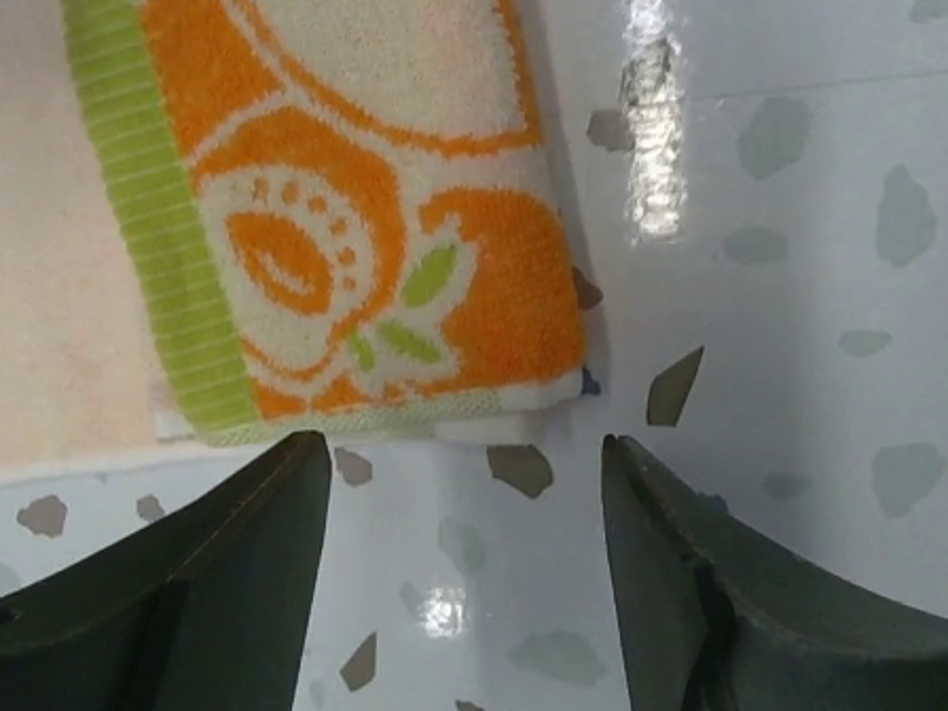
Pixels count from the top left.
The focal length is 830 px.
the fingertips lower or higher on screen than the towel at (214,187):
Lower.
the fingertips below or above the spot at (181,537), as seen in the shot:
Above.
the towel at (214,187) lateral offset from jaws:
Left 2.1 inches.
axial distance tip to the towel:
2.1 inches.
